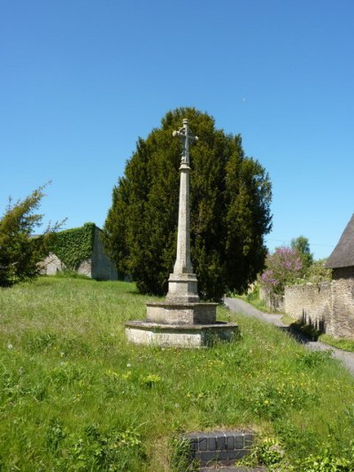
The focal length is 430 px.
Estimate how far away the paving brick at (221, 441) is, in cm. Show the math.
Opposite edges: (221, 433), (221, 450)
Real size ≈ 17.0 cm
Size in the image = 450 - 433 = 17 px
Depth = focal length * real size / size in the image = 430 * 17.0 / 17 = 430.0 cm
